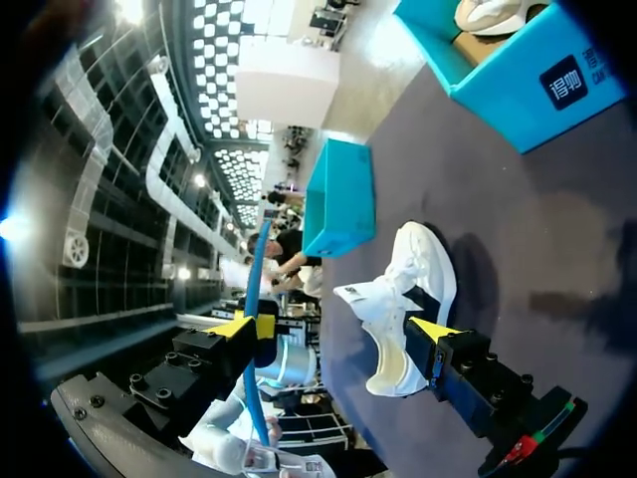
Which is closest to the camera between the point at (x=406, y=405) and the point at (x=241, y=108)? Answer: the point at (x=406, y=405)
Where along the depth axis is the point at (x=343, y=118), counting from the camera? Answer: about 142.9 inches
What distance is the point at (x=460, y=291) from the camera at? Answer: about 10.4 inches
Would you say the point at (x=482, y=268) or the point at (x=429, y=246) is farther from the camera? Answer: the point at (x=429, y=246)
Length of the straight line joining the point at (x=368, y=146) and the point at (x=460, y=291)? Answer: about 20.7 inches
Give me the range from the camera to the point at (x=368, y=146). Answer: about 24.3 inches
